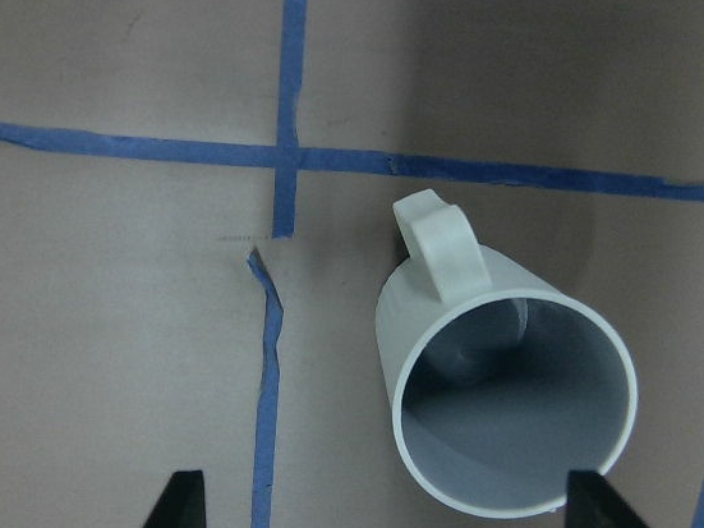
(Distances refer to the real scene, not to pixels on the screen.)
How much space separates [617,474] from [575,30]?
0.224 meters

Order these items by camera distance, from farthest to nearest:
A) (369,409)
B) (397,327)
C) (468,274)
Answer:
(369,409), (397,327), (468,274)

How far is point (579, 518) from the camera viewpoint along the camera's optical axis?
0.138 m

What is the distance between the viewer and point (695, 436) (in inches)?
12.31

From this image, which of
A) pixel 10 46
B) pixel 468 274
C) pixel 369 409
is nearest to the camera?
pixel 468 274

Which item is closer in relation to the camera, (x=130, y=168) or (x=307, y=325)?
(x=130, y=168)

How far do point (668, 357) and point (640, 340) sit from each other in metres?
0.018

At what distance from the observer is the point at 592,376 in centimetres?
22.4

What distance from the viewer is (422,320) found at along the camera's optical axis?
19.9 cm

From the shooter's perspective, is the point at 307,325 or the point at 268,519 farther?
the point at 268,519

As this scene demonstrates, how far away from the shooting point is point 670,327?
0.972 feet

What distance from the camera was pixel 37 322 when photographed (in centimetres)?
27.1

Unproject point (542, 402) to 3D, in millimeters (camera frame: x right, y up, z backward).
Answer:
(80, -58, -252)

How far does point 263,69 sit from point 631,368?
7.21 inches

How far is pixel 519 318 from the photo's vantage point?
0.925 ft

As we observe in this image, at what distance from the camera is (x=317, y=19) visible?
25.0cm

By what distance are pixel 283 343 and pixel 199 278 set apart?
0.050m

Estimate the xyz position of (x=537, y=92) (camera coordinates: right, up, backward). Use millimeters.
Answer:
(81, 75, -264)

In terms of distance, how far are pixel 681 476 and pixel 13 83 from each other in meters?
0.377

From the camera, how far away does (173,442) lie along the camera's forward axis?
29.1 centimetres

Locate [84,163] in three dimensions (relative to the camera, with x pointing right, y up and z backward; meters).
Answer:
(-0.116, 0.044, -0.256)

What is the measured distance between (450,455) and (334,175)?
12.8 cm

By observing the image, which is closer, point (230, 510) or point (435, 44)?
point (435, 44)
